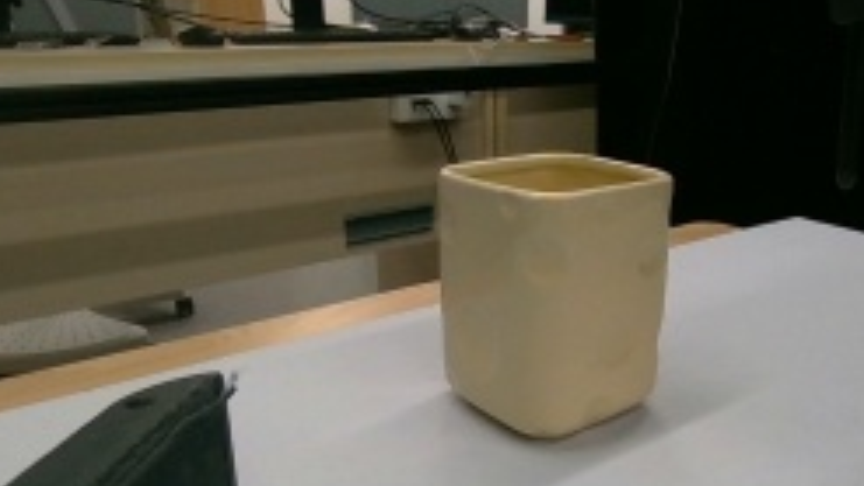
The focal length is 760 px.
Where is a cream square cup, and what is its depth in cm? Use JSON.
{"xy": [550, 218], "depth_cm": 28.4}
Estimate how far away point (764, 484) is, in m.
0.302
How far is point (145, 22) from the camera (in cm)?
177.5
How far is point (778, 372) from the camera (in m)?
0.397
